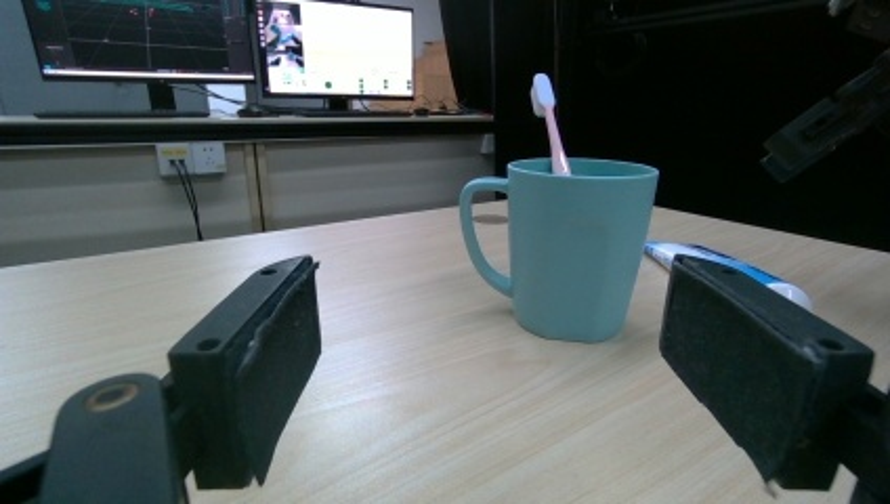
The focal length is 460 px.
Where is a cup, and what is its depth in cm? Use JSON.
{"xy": [580, 215], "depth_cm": 24.1}
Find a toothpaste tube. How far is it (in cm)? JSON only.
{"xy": [662, 250], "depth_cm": 40.1}
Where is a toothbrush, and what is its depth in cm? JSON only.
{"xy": [542, 89], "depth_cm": 32.5}
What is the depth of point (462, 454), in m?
0.19
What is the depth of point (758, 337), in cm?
6.8
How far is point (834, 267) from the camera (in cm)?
40.6
